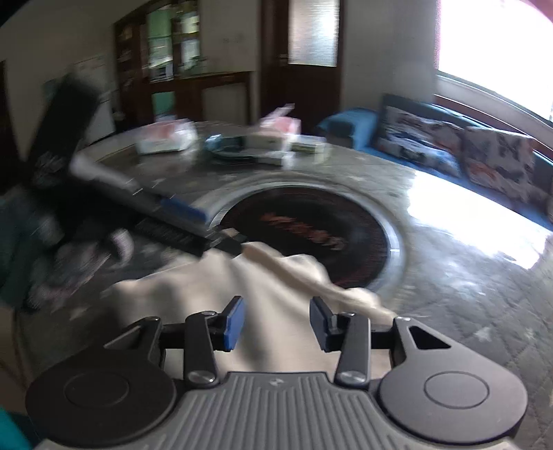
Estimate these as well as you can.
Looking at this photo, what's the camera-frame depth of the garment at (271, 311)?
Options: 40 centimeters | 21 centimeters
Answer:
21 centimeters
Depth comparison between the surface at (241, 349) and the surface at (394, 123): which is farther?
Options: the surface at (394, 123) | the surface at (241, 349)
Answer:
the surface at (394, 123)
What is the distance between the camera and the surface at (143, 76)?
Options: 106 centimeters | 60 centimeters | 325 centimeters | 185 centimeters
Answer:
325 centimeters
